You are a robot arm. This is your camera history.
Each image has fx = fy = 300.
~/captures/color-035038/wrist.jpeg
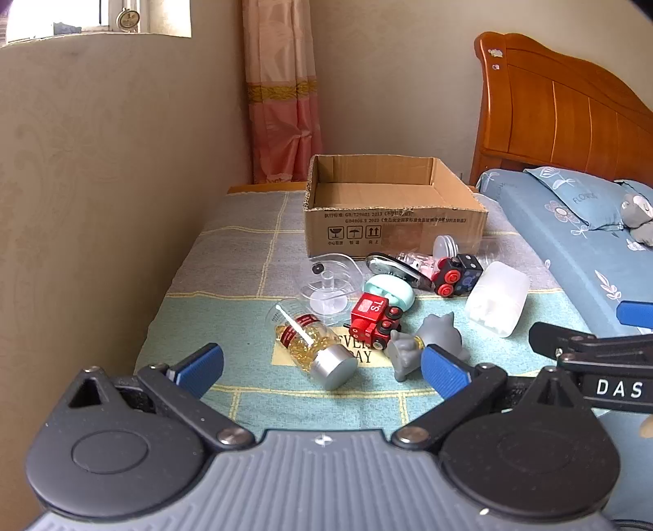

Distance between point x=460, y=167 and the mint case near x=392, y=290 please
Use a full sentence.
In the real scene, point x=460, y=167 and the mint case near x=392, y=290 are separated by 1207 mm, point to point.
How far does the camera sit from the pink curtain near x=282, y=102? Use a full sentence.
The pink curtain near x=282, y=102 lies at roughly 823 mm from the camera.
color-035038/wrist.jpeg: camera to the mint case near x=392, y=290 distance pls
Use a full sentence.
The depth of the mint case near x=392, y=290 is 334 mm.
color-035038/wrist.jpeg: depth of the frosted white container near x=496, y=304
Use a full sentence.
The camera is separated from the frosted white container near x=496, y=304 by 291 mm.
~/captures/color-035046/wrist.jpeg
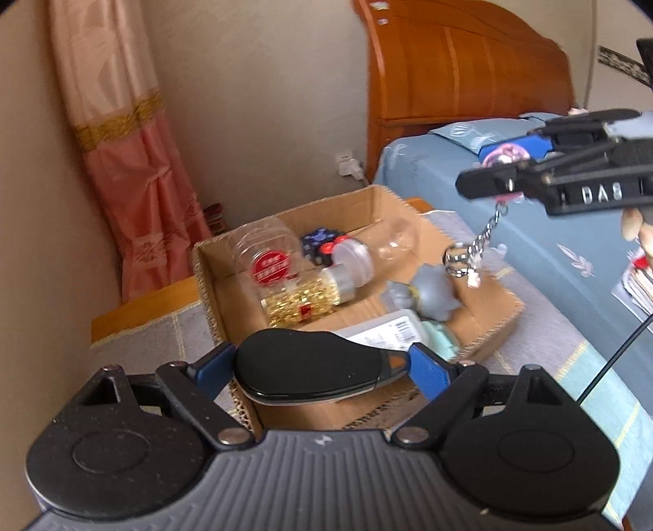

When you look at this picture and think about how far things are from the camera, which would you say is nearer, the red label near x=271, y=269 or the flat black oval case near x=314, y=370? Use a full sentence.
Comparing how far the red label near x=271, y=269 and the flat black oval case near x=314, y=370 are from the camera, the nearer is the flat black oval case.
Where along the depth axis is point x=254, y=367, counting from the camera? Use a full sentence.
Point x=254, y=367 has a depth from the camera of 133 mm.
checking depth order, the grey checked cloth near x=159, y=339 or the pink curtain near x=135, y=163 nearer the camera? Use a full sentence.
Out of the grey checked cloth near x=159, y=339 and the pink curtain near x=135, y=163, closest to the camera is the grey checked cloth.
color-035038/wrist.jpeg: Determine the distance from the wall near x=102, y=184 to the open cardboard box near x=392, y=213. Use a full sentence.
A straight line from the wall near x=102, y=184 to the open cardboard box near x=392, y=213 would be 375 mm long.
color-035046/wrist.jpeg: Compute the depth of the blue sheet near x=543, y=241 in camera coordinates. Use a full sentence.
Measured from the camera, the blue sheet near x=543, y=241 is 583 mm away.
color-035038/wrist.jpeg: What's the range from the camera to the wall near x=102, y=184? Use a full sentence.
The camera is separated from the wall near x=102, y=184 by 300 mm.
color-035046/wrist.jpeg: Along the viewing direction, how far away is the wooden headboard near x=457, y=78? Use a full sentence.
Along the camera's viewing axis, the wooden headboard near x=457, y=78 is 927 mm out.
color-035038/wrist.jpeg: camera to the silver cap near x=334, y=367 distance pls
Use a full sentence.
The silver cap near x=334, y=367 is at a depth of 240 mm.
